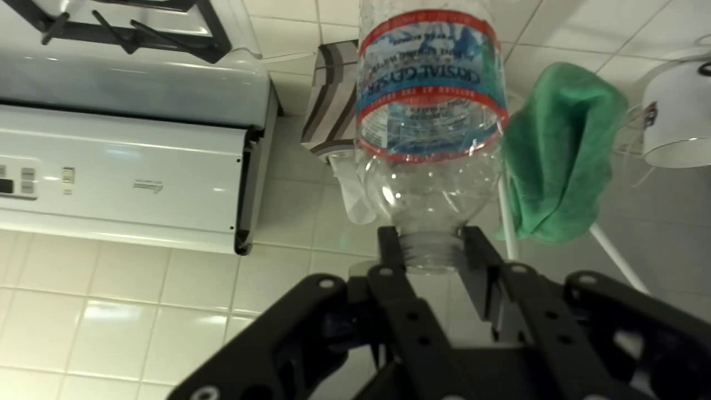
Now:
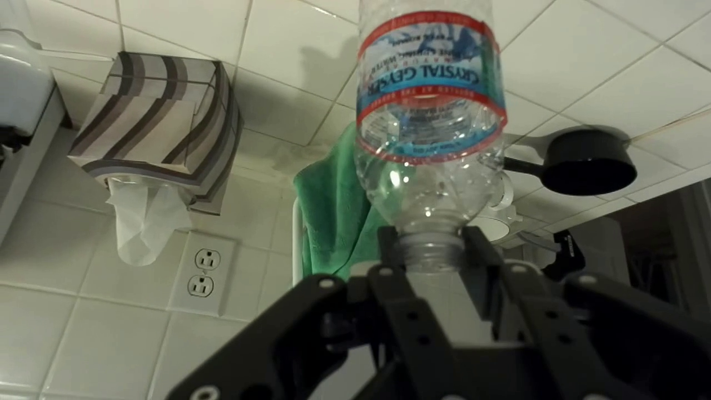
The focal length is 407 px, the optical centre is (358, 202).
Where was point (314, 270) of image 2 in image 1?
[524, 218]
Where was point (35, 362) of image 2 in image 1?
hidden
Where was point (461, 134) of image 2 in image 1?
moved
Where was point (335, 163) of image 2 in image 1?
[533, 113]
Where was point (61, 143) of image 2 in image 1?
[279, 129]
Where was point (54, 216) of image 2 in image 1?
[285, 189]
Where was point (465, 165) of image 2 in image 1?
moved
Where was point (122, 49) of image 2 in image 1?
[321, 43]
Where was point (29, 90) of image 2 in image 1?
[258, 93]
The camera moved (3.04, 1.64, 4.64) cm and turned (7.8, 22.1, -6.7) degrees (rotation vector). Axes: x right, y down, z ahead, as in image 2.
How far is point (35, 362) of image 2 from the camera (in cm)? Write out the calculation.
In image 1: hidden, so can't triangulate
Depth by eye: about 47.5 cm
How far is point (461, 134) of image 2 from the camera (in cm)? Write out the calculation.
In image 1: it moved, so can't triangulate
Depth by eye: about 15.0 cm
